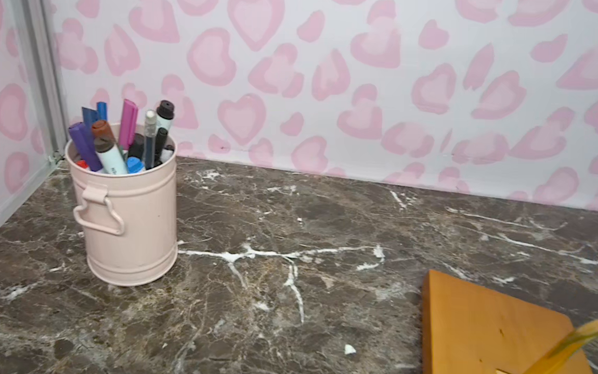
In this image, the depth of the pink can @ (132, 230) is roughly 27.2 centimetres.
In this image, the depth of the markers @ (111, 155) is roughly 23.6 centimetres.
In this image, the depth of point (3, 38) is roughly 38.9 centimetres.
In this image, the depth of point (67, 198) is roughly 38.1 centimetres.
In this image, the depth of point (455, 69) is roughly 54.0 centimetres.
